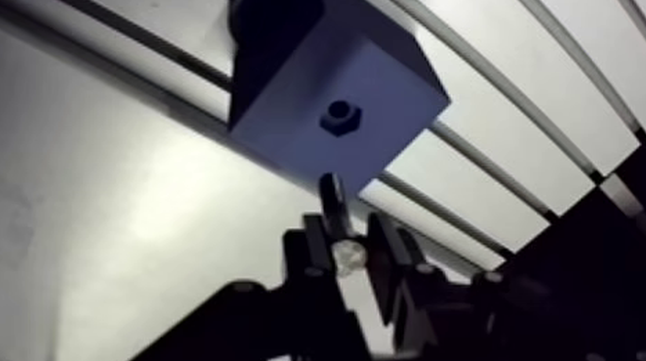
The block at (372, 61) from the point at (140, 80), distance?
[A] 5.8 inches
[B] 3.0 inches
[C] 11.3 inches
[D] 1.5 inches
[A] 5.8 inches
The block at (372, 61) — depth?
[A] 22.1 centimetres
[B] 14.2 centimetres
[A] 22.1 centimetres
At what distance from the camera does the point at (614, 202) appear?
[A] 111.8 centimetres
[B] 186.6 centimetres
[B] 186.6 centimetres
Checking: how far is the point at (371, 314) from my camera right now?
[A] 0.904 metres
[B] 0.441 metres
[B] 0.441 metres
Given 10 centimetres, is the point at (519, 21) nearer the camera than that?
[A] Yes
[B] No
[B] No
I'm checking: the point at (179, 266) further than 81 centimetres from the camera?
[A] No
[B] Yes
[A] No
